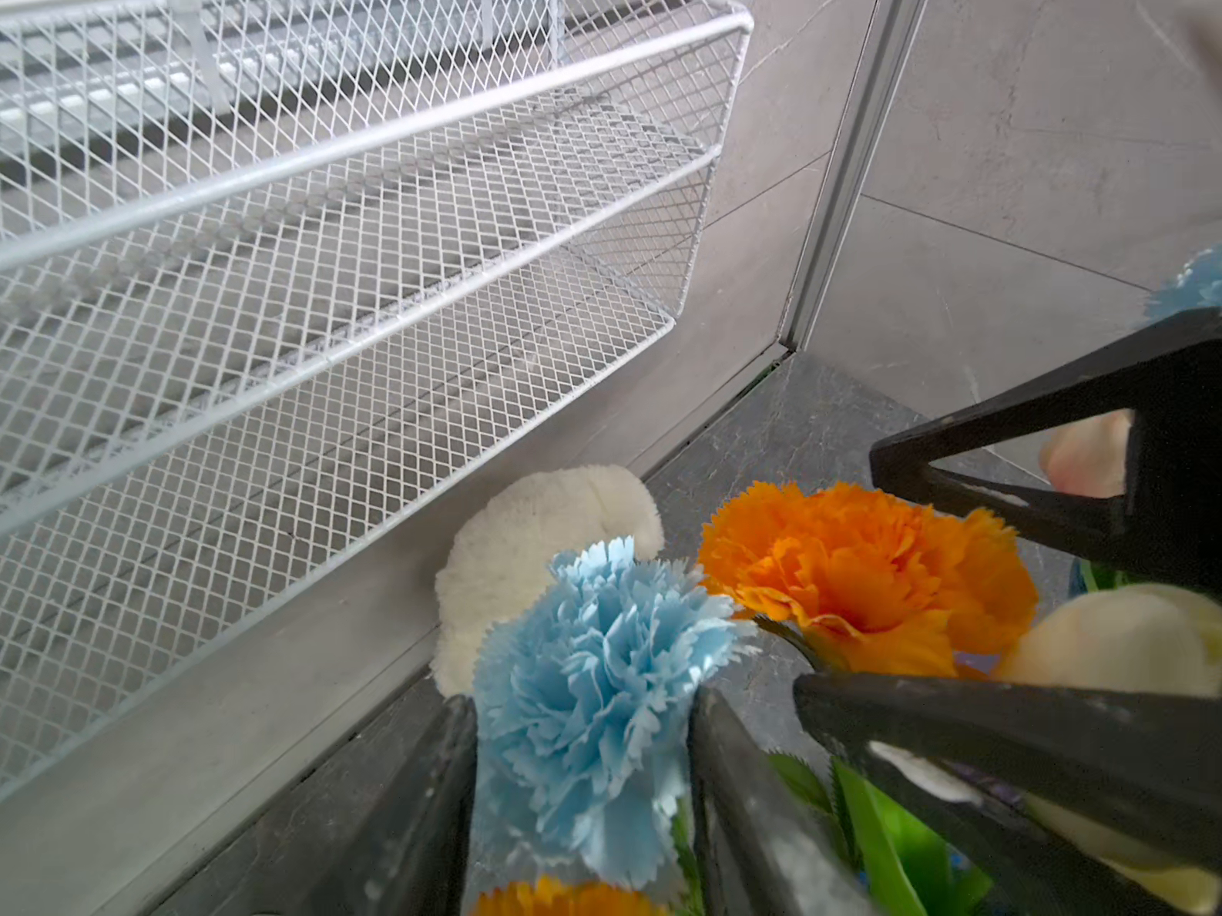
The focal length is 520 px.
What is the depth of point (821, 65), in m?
0.484
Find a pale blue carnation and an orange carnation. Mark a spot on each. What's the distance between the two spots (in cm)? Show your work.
Pale blue carnation: pixel (590, 673), depth ≈ 9.2 cm
Orange carnation: pixel (903, 586), depth ≈ 10.4 cm
Offset across the image ≈ 6.4 cm
Depth offset = 10.4 - 9.2 = 1.2 cm
Total distance = sqrt(offset across the image^2 + depth offset^2) = sqrt(6.4^2 + 1.2^2) = 6.5 cm
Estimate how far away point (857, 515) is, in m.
0.113
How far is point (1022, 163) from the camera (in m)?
0.479
